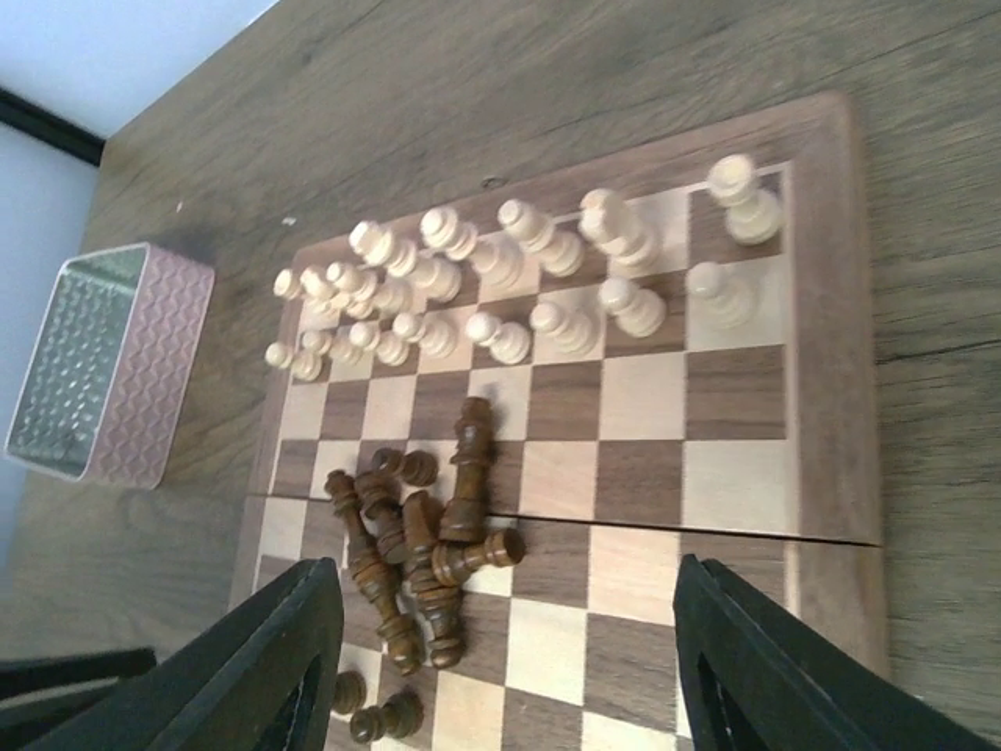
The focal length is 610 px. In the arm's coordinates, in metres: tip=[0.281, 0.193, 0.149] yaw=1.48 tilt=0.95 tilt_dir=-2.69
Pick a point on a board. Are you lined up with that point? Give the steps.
Board: pixel (654, 445)
Spot straight below the gripper: (748, 594)
Gap right in the image ≈ -0.017 m
Gap up in the image ≈ 0.047 m
Image right, in the arm's axes = (cos(yaw), sin(yaw)) = (cos(1.48), sin(1.48)) = (0.091, 0.996)
Image up, in the arm's axes = (-sin(yaw), cos(yaw)) = (-0.996, 0.091)
Move = gap right × image right + gap up × image up = -0.017 × (0.091, 0.996) + 0.047 × (-0.996, 0.091) = (-0.048, -0.013) m
Goal = tip + move = (0.281, 0.193) + (-0.048, -0.013) = (0.233, 0.180) m
Distance to move = √((-0.048)² + (-0.013)²) = 0.050 m
Lined up (within 0.02 m)? 0.050 ≥ 0.02, so no
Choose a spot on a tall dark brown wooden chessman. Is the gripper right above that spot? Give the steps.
Tall dark brown wooden chessman: pixel (377, 579)
Spot straight below the gripper: (748, 594)
Gap right in the image ≈ -0.129 m
Gap up in the image ≈ 0.003 m
Image right, in the arm's axes = (cos(yaw), sin(yaw)) = (cos(1.48), sin(1.48)) = (0.091, 0.996)
Image up, in the arm's axes = (-sin(yaw), cos(yaw)) = (-0.996, 0.091)
Move = gap right × image right + gap up × image up = -0.129 × (0.091, 0.996) + 0.003 × (-0.996, 0.091) = (-0.015, -0.128) m
Goal = tip + move = (0.281, 0.193) + (-0.015, -0.128) = (0.266, 0.065) m
Distance to move = √((-0.015)² + (-0.128)²) = 0.129 m
Lined up (within 0.02 m)? 0.129 ≥ 0.02, so no
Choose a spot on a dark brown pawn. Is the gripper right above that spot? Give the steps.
Dark brown pawn: pixel (454, 562)
Spot straight below the gripper: (748, 594)
Gap right in the image ≈ -0.089 m
Gap up in the image ≈ 0.010 m
Image right, in the arm's axes = (cos(yaw), sin(yaw)) = (cos(1.48), sin(1.48)) = (0.091, 0.996)
Image up, in the arm's axes = (-sin(yaw), cos(yaw)) = (-0.996, 0.091)
Move = gap right × image right + gap up × image up = -0.089 × (0.091, 0.996) + 0.010 × (-0.996, 0.091) = (-0.018, -0.088) m
Goal = tip + move = (0.281, 0.193) + (-0.018, -0.088) = (0.263, 0.105) m
Distance to move = √((-0.018)² + (-0.088)²) = 0.090 m
Lined up (within 0.02 m)? 0.090 ≥ 0.02, so no
